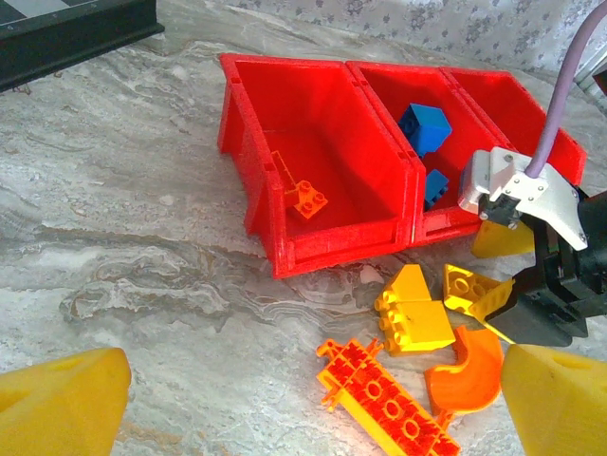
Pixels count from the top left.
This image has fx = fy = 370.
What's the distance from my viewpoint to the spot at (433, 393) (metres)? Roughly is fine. 0.27 metres
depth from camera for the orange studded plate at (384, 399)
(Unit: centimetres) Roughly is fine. 25 centimetres
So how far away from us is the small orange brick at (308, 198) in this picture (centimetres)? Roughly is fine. 33 centimetres
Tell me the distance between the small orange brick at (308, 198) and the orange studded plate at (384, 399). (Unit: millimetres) 171 millimetres
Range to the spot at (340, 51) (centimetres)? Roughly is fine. 52 centimetres
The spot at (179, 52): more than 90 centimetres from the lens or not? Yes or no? no
